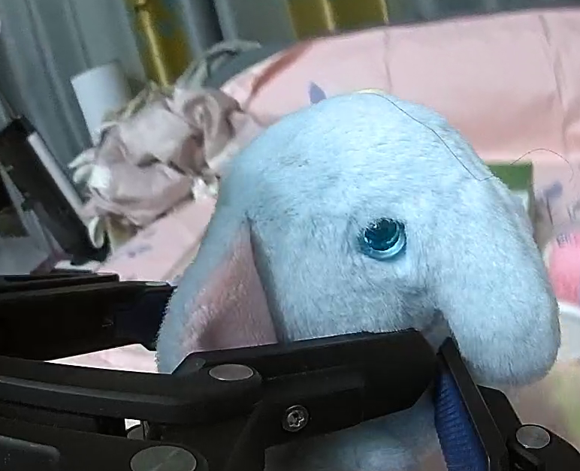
Q: Does the spot at (169, 230) sit beyond the 40 centimetres mark from the camera? (yes/no)
A: yes
Q: Depth estimate for the spot at (251, 15), please. Measure in centimetres.
A: 109.1
Q: What is the range offset of the spot at (422, 56) behind the spot at (393, 463) in centimetres?
A: 52.8
